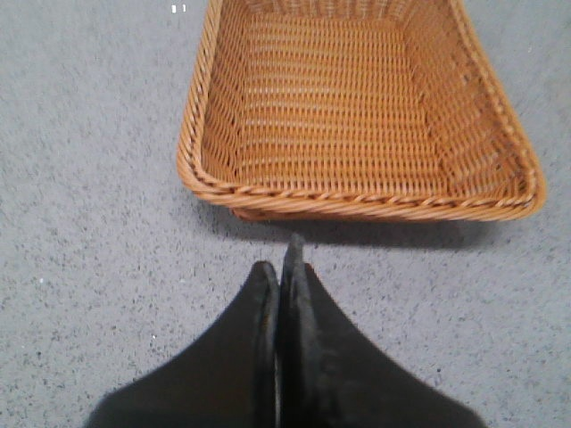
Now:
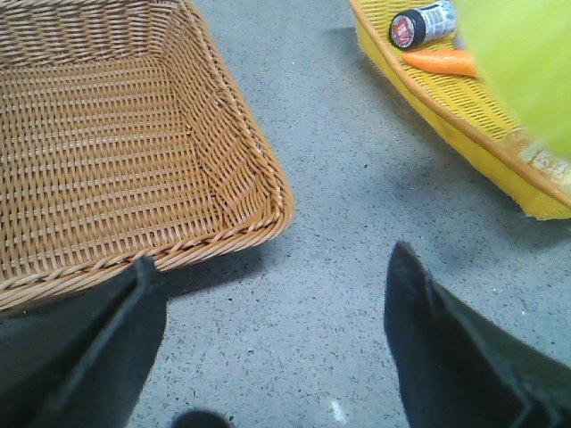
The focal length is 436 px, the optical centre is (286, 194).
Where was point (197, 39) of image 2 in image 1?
[449, 10]
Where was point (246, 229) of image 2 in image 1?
[494, 203]
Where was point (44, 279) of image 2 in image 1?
[315, 197]
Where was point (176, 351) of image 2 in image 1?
[391, 294]
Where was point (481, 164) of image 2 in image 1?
out of view
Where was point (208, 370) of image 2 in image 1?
[420, 320]
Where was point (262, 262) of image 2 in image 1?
[480, 240]
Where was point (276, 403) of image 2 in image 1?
[483, 373]
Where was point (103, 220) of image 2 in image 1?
[342, 162]
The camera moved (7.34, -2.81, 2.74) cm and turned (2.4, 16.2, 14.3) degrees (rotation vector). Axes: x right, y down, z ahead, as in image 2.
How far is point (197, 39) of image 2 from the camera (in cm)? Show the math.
Match in image 1: (449, 10)
Lens distortion: small
Corrected for the turn = (449, 10) rotated by (-2.4, -16.2, -14.3) degrees = (274, 22)
Disparity in x = 274 − 197 = 77 px
Pixels from centre = 274 − 286 = -12 px
Depth = (focal length × move right − pixels from centre × move ahead) ÷ disparity = (436 × 7.34 − (-12) × 2.74) ÷ 77 = (3200.24 − (-32.88)) ÷ 77 = 3233.12 ÷ 77 = 42.0 cm
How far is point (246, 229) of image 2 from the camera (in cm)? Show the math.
Match in image 1: (494, 203)
Lens distortion: small
Corrected for the turn = (494, 203) rotated by (-2.4, -16.2, -14.3) degrees = (357, 187)
Disparity in x = 357 − 246 = 111 px
Pixels from centre = 357 − 286 = 71 px
Depth = (focal length × move right − pixels from centre × move ahead) ÷ disparity = (436 × 7.34 − 71 × 2.74) ÷ 111 = (3200.24 − 194.54) ÷ 111 = 3005.7 ÷ 111 = 27.1 cm
